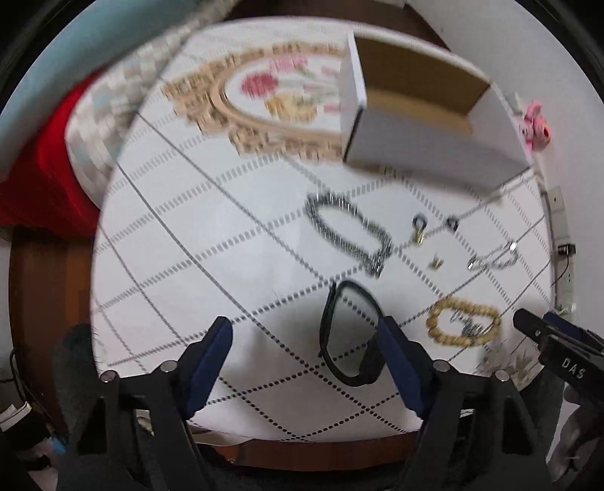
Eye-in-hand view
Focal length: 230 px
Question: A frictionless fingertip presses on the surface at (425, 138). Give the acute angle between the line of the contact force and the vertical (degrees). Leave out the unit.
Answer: 88

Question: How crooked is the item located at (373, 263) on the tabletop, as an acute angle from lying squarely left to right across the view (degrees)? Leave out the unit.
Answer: 40

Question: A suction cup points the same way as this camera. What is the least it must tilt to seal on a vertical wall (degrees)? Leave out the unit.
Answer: 79

